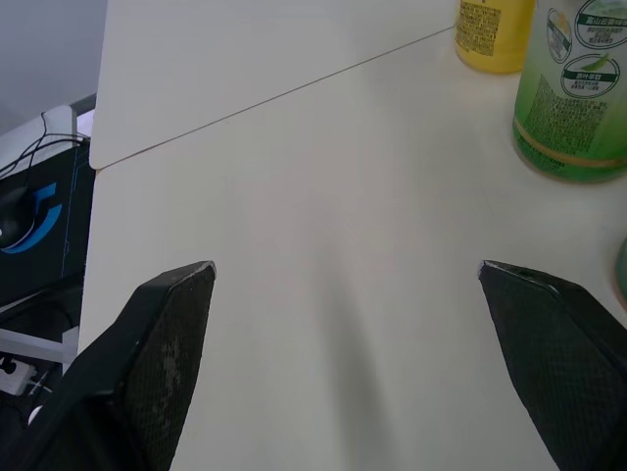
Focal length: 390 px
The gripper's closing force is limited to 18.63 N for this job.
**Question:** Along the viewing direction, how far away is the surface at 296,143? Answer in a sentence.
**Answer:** It's 25.4 centimeters away.

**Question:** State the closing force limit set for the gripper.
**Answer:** 18.63 N

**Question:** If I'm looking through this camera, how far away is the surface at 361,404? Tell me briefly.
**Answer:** Somewhere near 16.7 centimeters.

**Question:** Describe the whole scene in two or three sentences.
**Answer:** Two black gripper fingers reach in from the lower corners over a mostly empty, pale tabletop with a seam across it. A yellow container and a green container with printed labels stand at the upper right, and part of another green object shows at the right edge. Past the left edge of the table, a black mat with blue markings, a dark mouse-like object and some cables are visible.

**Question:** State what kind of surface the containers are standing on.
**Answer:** They stand on a smooth, pale tabletop.

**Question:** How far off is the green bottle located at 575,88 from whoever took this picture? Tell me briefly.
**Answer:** Roughly 15.3 centimeters from the viewpoint.

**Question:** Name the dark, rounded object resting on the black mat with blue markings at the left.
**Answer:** A computer mouse

